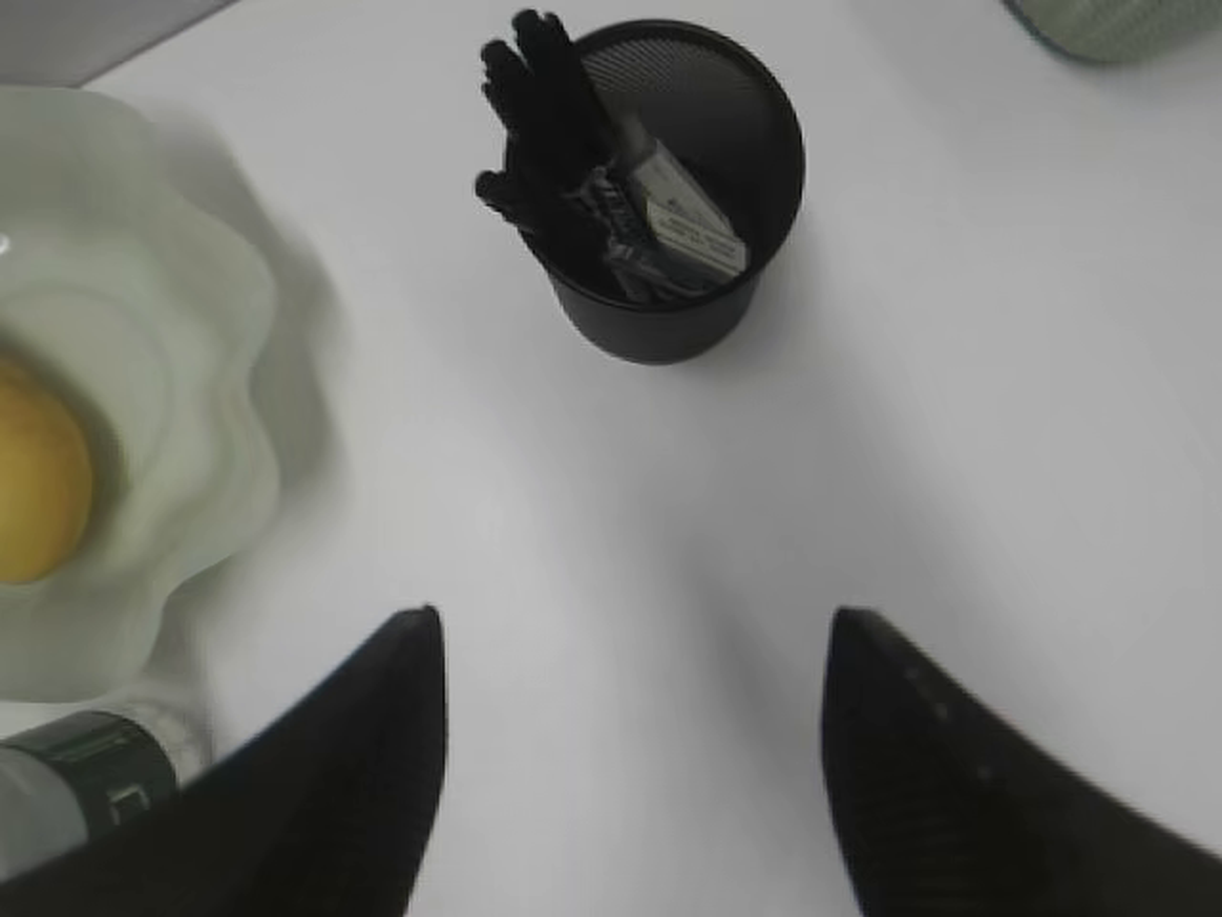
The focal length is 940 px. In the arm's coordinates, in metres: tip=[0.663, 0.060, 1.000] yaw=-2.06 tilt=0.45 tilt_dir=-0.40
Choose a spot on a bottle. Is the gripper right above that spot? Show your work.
Bottle: at (86, 772)
Spot straight below the gripper: (646, 571)
Error right in the picture ≈ -0.166 m
Error up in the picture ≈ -0.058 m
Picture right, in the arm's axes = (cos(yaw), sin(yaw)) = (cos(-2.06), sin(-2.06)) = (-0.470, -0.883)
Picture up, in the arm's axes = (-sin(yaw), cos(yaw)) = (0.883, -0.470)
Move = error right × picture right + error up × picture up = -0.166 × (-0.470, -0.883) + (-0.058) × (0.883, -0.470) = (0.027, 0.174) m
New position = tip + move = (0.663, 0.060) + (0.027, 0.174) = (0.690, 0.234) m
Length of the move = √(0.027² + 0.174²) = 0.176 m
Lined up (within 0.02 m)? 0.176 ≥ 0.02, so no
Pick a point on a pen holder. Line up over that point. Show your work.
Pen holder: at (701, 94)
Spot straight below the gripper: (646, 571)
Error right in the picture ≈ 0.015 m
Error up in the picture ≈ 0.138 m
Picture right, in the arm's axes = (cos(yaw), sin(yaw)) = (cos(-2.06), sin(-2.06)) = (-0.470, -0.883)
Picture up, in the arm's axes = (-sin(yaw), cos(yaw)) = (0.883, -0.470)
Move = error right × picture right + error up × picture up = 0.015 × (-0.470, -0.883) + 0.138 × (0.883, -0.470) = (0.115, -0.078) m
New position = tip + move = (0.663, 0.060) + (0.115, -0.078) = (0.778, -0.018) m
Length of the move = √(0.115² + (-0.078)²) = 0.139 m
Lined up before moving (within 0.02 m)? 0.139 ≥ 0.02, so no
